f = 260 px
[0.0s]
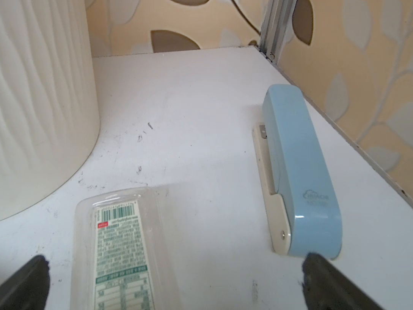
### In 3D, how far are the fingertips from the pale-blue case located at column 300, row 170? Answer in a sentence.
I'd put it at 5.5 inches.

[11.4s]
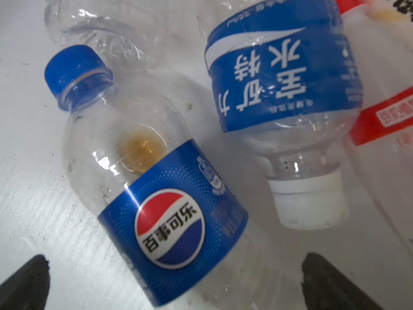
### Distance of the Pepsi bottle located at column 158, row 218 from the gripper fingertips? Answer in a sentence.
It measures 0.7 inches.

